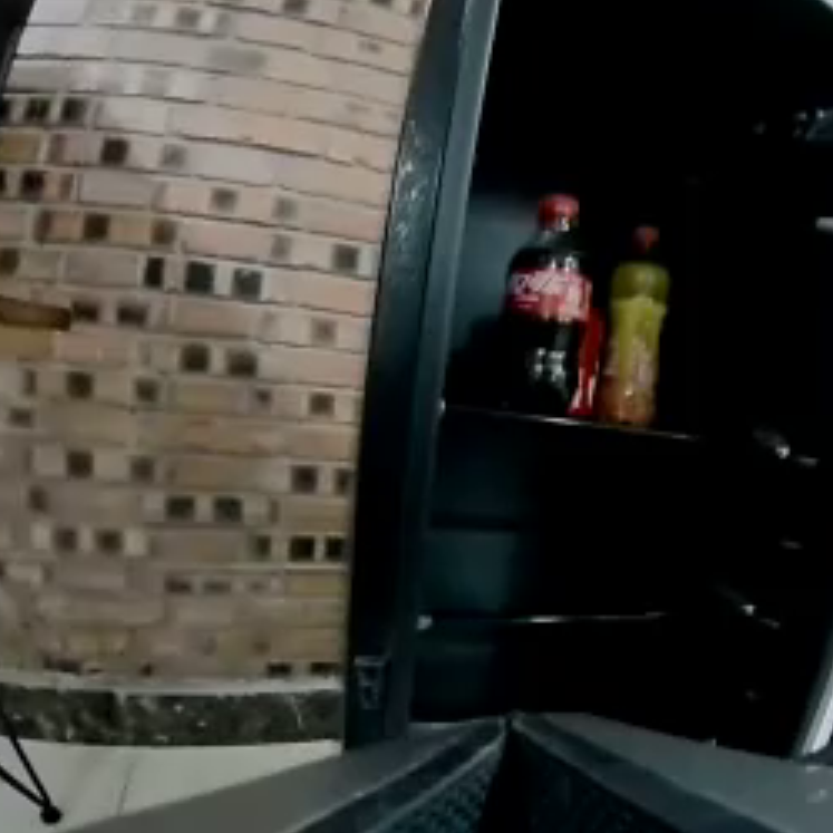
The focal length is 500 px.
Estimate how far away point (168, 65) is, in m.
0.598
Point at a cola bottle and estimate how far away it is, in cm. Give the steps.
Pixel: (546, 346)
Edge pixels: (503, 306), (590, 306)
Size in the image = 590 - 503 = 87 px
Real size ≈ 6.1 cm
Depth = focal length · real size / size in the image = 500 · 6.1 / 87 = 35.1 cm
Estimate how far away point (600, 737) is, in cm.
9.5
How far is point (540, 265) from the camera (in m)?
0.335
